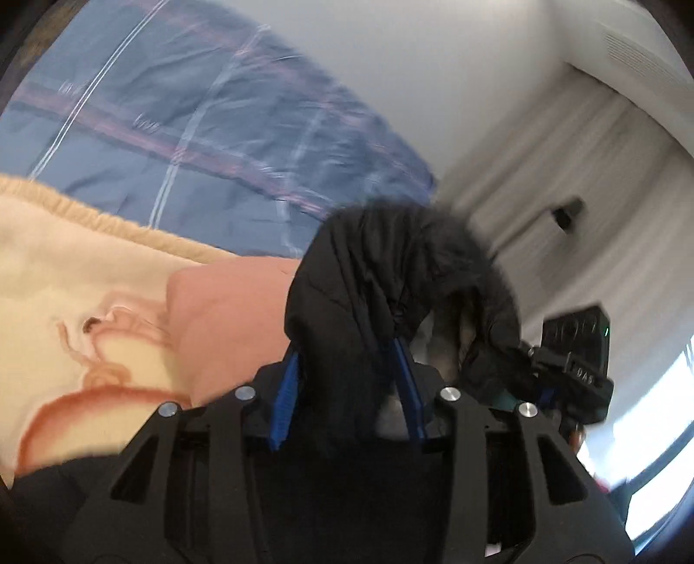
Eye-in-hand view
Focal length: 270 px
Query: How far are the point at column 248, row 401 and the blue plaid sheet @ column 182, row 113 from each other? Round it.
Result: 68 cm
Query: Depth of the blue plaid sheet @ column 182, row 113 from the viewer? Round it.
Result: 46 cm
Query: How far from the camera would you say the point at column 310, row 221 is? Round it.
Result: 77 cm
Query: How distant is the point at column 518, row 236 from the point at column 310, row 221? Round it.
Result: 106 cm
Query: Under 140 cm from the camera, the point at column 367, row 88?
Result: Yes
